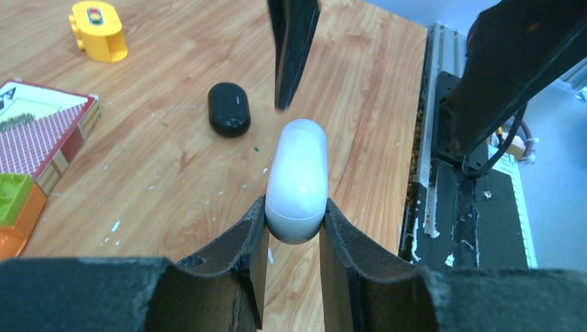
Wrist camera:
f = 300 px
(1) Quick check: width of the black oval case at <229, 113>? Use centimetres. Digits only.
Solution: 4
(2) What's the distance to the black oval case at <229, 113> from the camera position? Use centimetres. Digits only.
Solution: 28
